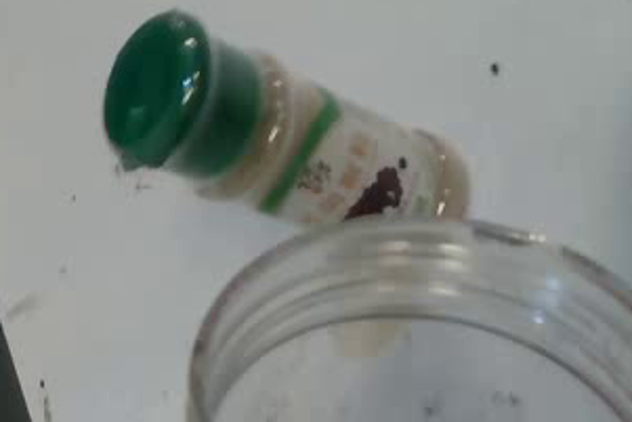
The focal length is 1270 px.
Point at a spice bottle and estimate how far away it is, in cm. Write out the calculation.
Position in the image: (280, 124)
Edge pixels: (254, 209), (316, 83)
Apparent size = sqrt((316 - 254)^2 + (209 - 83)^2) = 140 px
Actual size: about 3.5 cm
Distance from the camera = focal length * actual size / apparent size = 1270 * 3.5 / 140 = 31.8 cm
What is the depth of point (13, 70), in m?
0.571
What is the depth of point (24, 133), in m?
0.554
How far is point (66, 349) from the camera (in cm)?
50.2
